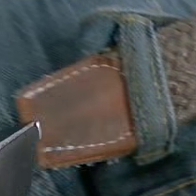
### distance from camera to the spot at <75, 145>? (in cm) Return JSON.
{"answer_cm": 11.4}

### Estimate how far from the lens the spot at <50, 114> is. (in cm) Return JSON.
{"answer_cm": 11.5}

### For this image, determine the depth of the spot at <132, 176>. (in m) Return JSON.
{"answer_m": 0.132}

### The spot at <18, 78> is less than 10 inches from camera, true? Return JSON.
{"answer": true}

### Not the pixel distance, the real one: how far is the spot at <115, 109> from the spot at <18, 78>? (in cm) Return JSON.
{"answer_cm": 4.2}

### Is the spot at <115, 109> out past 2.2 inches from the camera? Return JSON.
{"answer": true}

